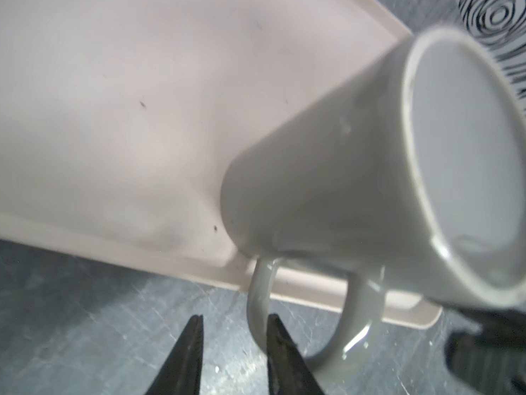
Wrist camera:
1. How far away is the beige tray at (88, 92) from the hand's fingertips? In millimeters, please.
Approximately 133 millimeters
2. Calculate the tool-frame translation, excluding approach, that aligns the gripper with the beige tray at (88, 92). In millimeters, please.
Left 79 millimeters, then up 74 millimeters
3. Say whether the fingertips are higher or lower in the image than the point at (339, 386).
Higher
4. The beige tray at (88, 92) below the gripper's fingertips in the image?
No
